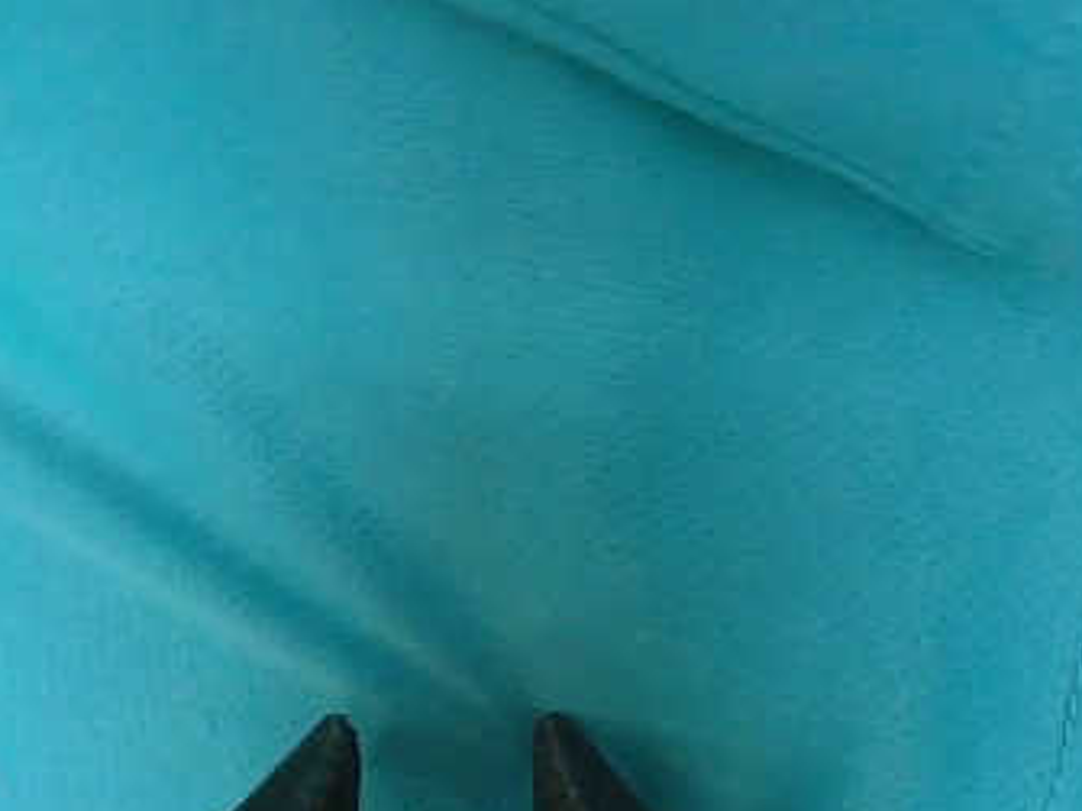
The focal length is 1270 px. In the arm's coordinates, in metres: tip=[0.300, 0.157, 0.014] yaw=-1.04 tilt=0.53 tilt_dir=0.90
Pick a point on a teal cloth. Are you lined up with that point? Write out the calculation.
Teal cloth: at (85, 289)
Spot straight below the gripper: (448, 735)
Error right in the picture ≈ -0.040 m
Error up in the picture ≈ 0.051 m
Picture right, in the arm's axes = (cos(yaw), sin(yaw)) = (cos(-1.04), sin(-1.04)) = (0.506, -0.862)
Picture up, in the arm's axes = (-sin(yaw), cos(yaw)) = (0.862, 0.506)
Move = error right × picture right + error up × picture up = -0.040 × (0.506, -0.862) + 0.051 × (0.862, 0.506) = (0.024, 0.060) m
Goal = tip + move = (0.300, 0.157) + (0.024, 0.060) = (0.324, 0.217) m
Distance to move = √(0.024² + 0.060²) = 0.065 m
Lined up (within 0.02 m)? 0.065 ≥ 0.02, so no
